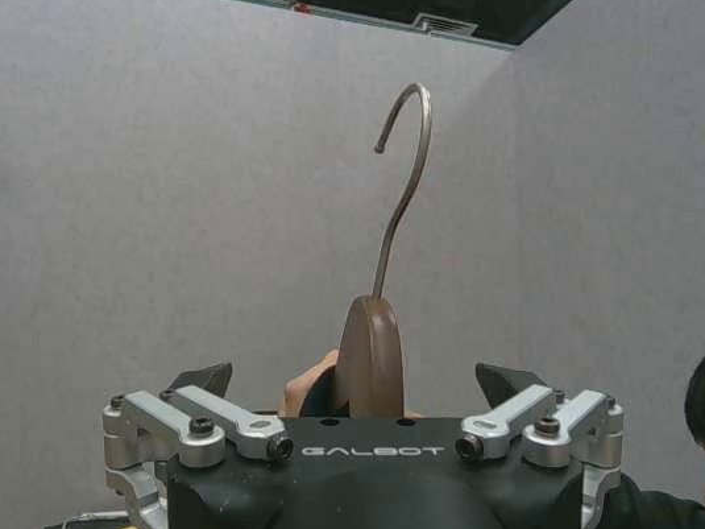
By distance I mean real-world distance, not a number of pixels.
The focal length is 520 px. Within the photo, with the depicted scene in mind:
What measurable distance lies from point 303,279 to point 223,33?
0.77 metres

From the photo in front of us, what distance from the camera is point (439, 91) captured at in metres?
1.62

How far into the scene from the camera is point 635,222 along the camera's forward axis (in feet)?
4.17

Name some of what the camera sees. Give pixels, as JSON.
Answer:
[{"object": "smooth wooden hanger", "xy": [372, 355]}]

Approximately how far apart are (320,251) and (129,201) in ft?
1.79

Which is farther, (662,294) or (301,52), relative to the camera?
(301,52)

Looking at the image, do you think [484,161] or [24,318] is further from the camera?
[484,161]

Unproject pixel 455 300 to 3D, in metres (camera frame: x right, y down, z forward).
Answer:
(0.318, 0.109, 1.622)

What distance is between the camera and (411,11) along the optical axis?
4.30 meters

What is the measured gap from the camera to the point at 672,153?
1.19 m

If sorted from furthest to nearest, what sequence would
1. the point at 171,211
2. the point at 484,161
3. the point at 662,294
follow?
the point at 484,161, the point at 171,211, the point at 662,294

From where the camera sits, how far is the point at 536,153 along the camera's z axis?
1644 millimetres

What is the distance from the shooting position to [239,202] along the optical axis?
57.28 inches

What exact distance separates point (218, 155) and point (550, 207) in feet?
3.26

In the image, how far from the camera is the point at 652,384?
1207 millimetres

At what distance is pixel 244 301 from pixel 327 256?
274 mm

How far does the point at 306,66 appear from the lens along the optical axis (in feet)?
5.14

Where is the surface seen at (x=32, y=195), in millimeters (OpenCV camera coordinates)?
(-832, -179, 1294)
